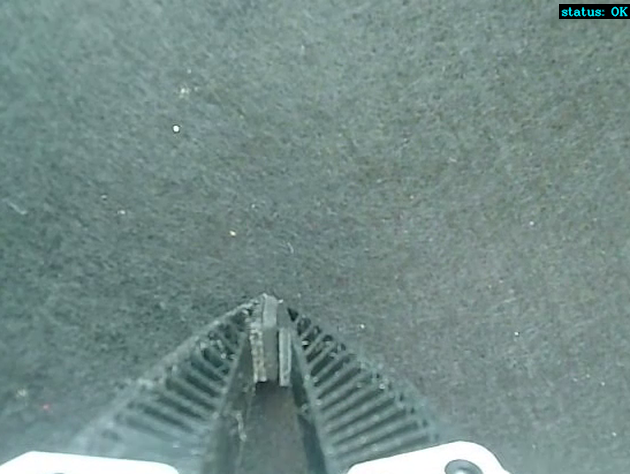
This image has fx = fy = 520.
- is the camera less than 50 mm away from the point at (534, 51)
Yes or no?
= no
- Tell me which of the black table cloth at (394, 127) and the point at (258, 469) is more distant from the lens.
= point at (258, 469)
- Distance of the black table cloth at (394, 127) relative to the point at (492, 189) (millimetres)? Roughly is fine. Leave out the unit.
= 26
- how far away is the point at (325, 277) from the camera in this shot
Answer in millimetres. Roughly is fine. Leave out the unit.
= 116
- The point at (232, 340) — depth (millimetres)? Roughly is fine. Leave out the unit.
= 115
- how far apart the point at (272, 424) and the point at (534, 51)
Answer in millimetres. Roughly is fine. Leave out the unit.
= 106
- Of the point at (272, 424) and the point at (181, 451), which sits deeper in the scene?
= point at (272, 424)
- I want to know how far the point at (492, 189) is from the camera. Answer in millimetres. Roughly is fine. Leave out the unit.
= 114
